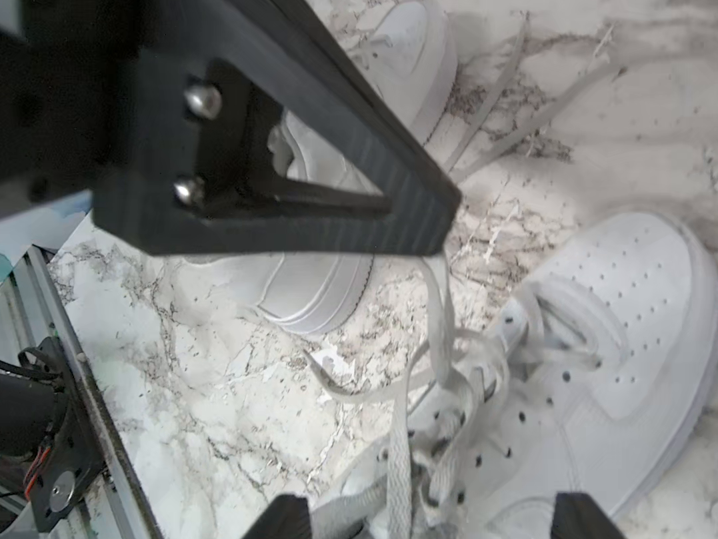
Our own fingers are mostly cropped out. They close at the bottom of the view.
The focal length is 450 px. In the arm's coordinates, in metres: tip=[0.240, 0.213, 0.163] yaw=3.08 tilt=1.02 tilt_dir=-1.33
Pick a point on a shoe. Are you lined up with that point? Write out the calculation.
Shoe: at (564, 400)
Spot straight below the gripper: (525, 525)
Offset right in the image ~ 0.019 m
Offset up in the image ~ 0.043 m
Image right, in the arm's axes = (cos(yaw), sin(yaw)) = (cos(3.08), sin(3.08)) = (-0.998, 0.062)
Image up, in the arm's axes = (-sin(yaw), cos(yaw)) = (-0.062, -0.998)
Move = offset right * image right + offset up * image up = 0.019 * (-0.998, 0.062) + 0.043 * (-0.062, -0.998) = (-0.022, -0.042) m
Goal = tip + move = (0.240, 0.213) + (-0.022, -0.042) = (0.218, 0.171) m
Distance to move = sqrt((-0.022)**2 + (-0.042)**2) = 0.047 m
Lined up (within 0.02 m)? 0.047 >= 0.02, so no
